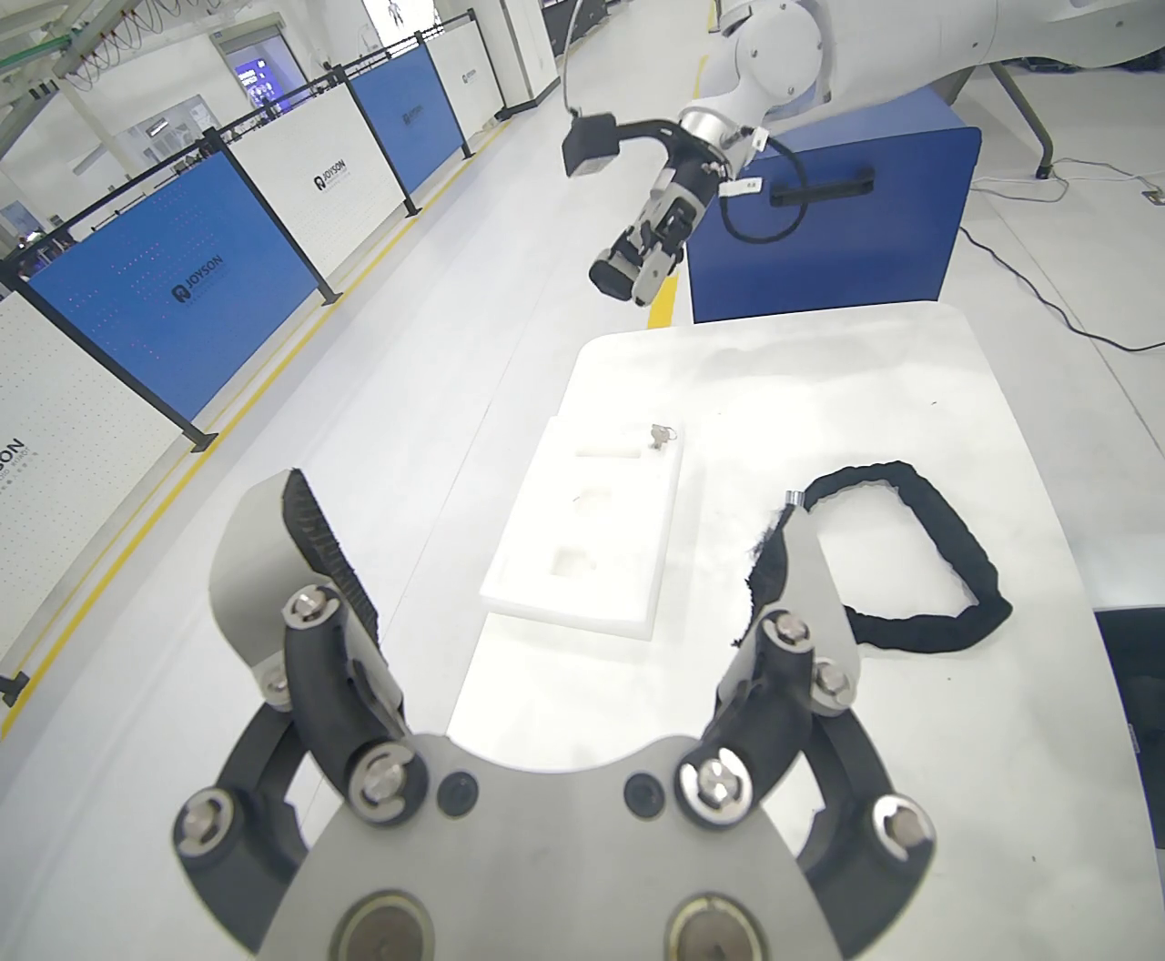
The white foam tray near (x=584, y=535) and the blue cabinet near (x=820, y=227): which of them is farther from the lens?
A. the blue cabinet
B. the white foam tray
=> A. the blue cabinet
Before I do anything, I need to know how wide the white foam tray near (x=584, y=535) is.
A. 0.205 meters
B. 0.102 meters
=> A. 0.205 meters
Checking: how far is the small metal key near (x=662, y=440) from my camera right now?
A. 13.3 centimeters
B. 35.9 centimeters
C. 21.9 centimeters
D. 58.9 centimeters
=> D. 58.9 centimeters
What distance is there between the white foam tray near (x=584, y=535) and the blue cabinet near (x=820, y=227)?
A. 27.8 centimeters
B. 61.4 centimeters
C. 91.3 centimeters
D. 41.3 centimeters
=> B. 61.4 centimeters
